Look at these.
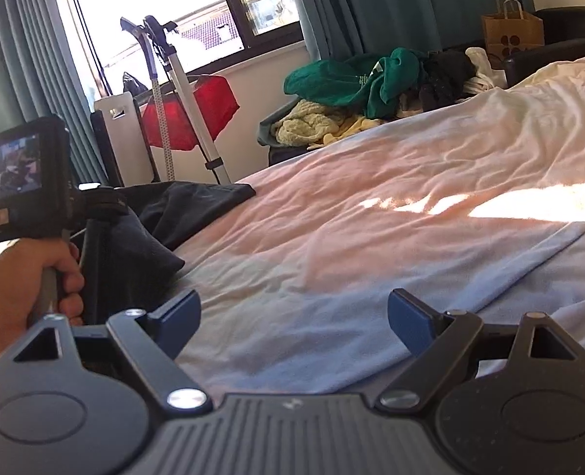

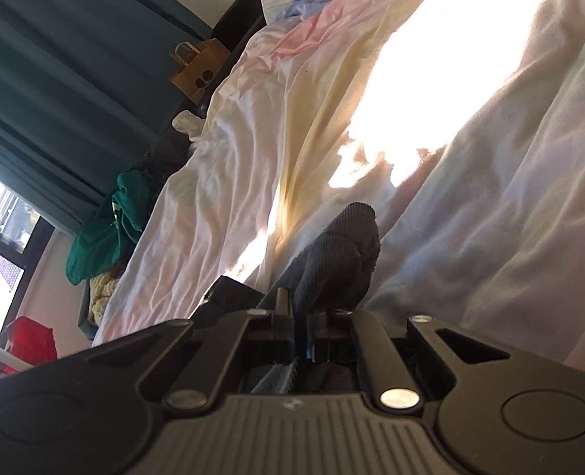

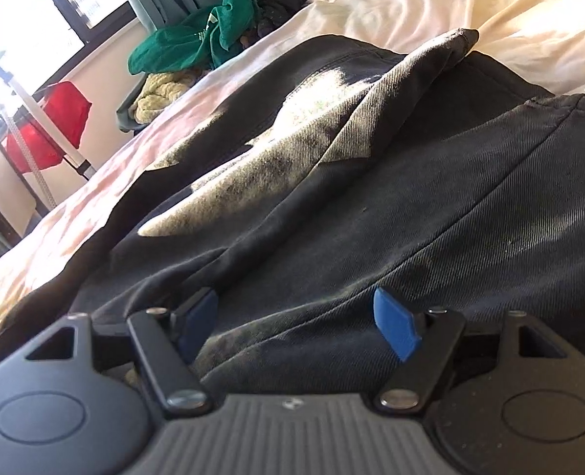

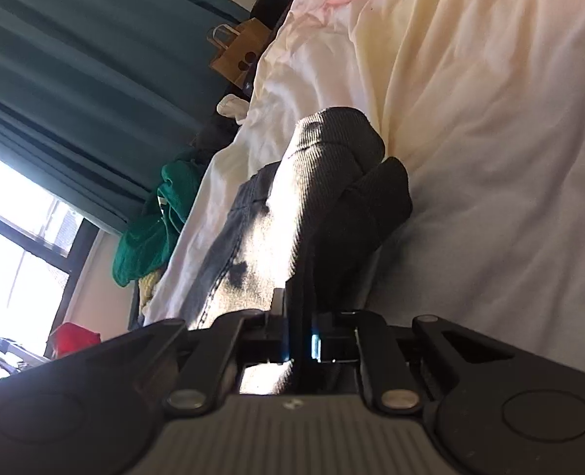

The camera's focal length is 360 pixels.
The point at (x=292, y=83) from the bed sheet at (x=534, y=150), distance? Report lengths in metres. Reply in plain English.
approx 0.37 metres
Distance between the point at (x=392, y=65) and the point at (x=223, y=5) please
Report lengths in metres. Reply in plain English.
1.76 metres
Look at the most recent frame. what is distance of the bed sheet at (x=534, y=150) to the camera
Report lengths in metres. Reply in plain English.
0.12 metres from the camera.
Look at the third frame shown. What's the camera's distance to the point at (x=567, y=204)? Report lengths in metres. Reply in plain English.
Maybe 0.15 metres.
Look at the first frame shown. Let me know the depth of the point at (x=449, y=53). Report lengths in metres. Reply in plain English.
Roughly 1.17 metres.
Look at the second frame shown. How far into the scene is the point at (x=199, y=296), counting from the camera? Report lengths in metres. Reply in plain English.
Its depth is about 0.38 metres.
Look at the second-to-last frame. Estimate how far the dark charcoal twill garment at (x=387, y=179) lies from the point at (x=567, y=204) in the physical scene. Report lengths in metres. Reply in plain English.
Roughly 0.12 metres in a straight line.
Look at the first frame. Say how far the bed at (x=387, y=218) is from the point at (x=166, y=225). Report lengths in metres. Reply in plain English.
Around 0.31 metres, point to point.
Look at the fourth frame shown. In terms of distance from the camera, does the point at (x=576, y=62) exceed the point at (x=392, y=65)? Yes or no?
no
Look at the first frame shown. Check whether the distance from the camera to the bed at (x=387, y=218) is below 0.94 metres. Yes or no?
yes
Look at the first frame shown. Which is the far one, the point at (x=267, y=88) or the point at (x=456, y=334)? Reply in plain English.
It's the point at (x=267, y=88).
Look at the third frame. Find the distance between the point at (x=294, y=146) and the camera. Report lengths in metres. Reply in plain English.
0.28 metres, roughly.
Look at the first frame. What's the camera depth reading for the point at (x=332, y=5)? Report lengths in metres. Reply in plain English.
I'd estimate 1.39 metres.
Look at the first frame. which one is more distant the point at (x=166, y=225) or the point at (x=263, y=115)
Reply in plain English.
That would be the point at (x=263, y=115).
